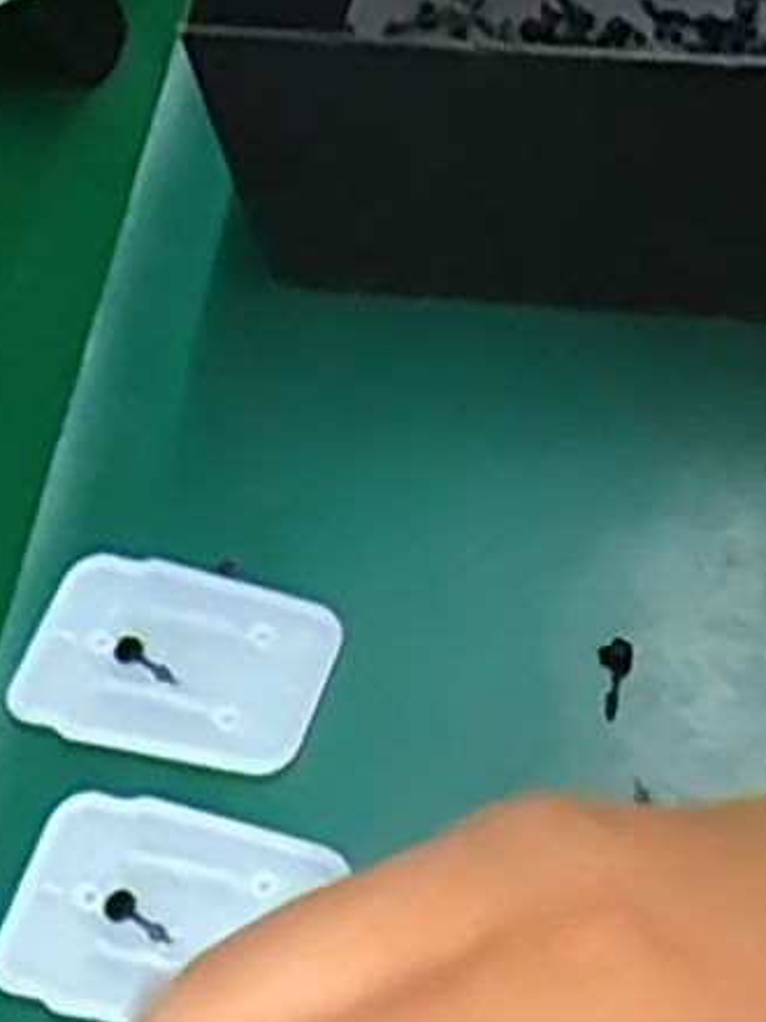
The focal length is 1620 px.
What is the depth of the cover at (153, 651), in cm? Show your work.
Endpoints: (33, 632), (316, 713)
Actual size ≈ 6.6 cm
Size in the image = √((316 - 33)² + (713 - 632)²) = 294 px
Depth = focal length × actual size / size in the image = 1620 × 6.6 / 294 = 36.4 cm
